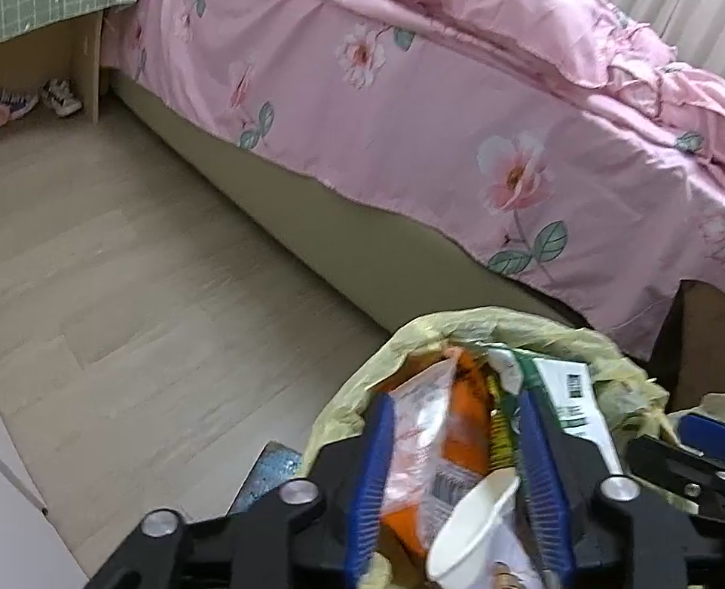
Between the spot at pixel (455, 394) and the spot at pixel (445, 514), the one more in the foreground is the spot at pixel (445, 514).
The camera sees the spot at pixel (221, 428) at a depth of 717 millimeters.
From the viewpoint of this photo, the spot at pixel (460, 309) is 720 millimeters away.
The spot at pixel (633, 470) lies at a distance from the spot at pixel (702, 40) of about 2272 millimeters.
